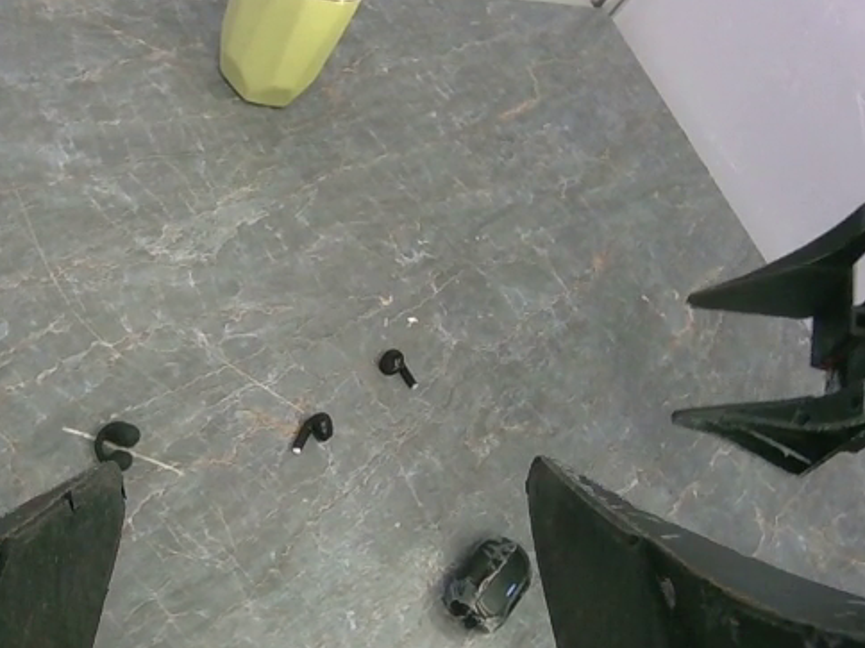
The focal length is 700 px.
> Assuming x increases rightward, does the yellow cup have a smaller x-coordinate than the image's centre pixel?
Yes
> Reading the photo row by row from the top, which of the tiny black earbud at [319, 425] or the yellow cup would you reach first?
The yellow cup
